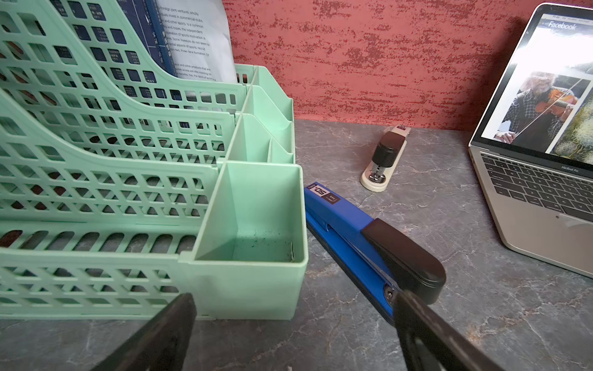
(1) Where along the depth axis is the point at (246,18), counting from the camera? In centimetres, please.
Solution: 33.8 centimetres.
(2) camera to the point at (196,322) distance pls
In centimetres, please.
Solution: 16.7 centimetres.
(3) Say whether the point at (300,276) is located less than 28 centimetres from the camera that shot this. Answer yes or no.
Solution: Yes.
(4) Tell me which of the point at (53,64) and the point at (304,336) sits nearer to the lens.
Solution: The point at (304,336).
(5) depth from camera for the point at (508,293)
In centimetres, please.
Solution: 20.4 centimetres.
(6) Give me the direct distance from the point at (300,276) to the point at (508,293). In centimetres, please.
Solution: 22.9 centimetres.
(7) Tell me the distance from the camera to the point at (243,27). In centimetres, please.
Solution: 34.6 centimetres.
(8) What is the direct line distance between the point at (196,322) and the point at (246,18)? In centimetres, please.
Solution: 39.4 centimetres.
